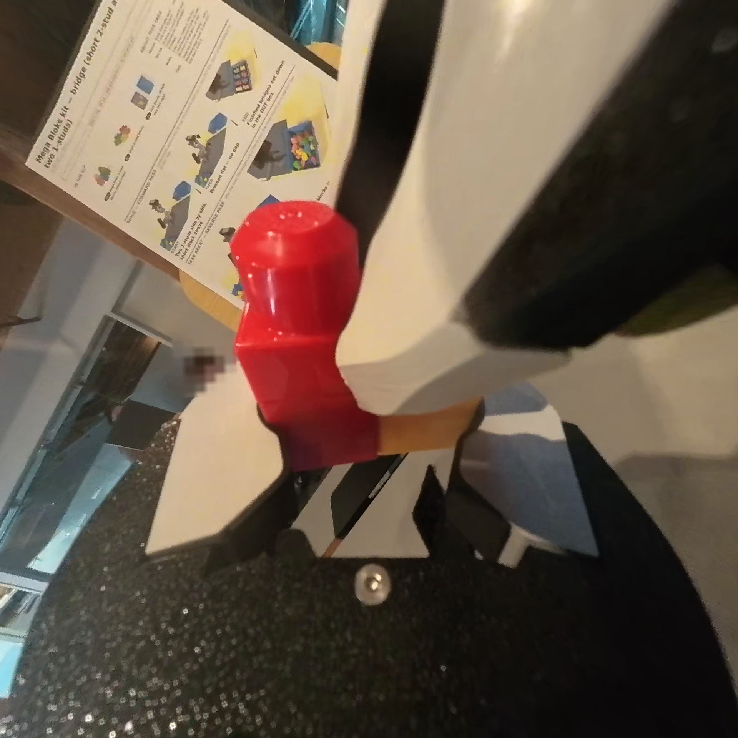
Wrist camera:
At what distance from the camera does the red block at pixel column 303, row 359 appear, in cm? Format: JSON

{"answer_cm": 7.0}

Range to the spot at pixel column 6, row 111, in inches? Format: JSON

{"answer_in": 93.9}

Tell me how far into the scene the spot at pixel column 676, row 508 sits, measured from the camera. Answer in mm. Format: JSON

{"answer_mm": 180}

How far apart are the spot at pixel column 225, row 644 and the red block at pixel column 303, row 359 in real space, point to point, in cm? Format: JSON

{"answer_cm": 4.9}

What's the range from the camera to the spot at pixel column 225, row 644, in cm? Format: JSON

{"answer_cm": 4.3}

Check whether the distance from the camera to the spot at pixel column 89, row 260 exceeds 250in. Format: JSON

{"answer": false}

